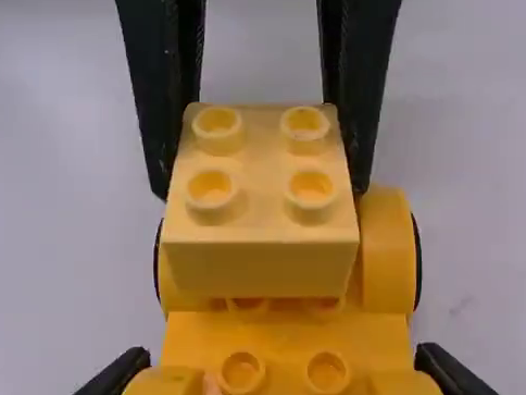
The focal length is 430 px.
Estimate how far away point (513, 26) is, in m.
0.209
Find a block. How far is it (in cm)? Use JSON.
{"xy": [262, 219], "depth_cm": 7.2}
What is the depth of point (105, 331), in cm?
11.5
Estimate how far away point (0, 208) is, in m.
0.149
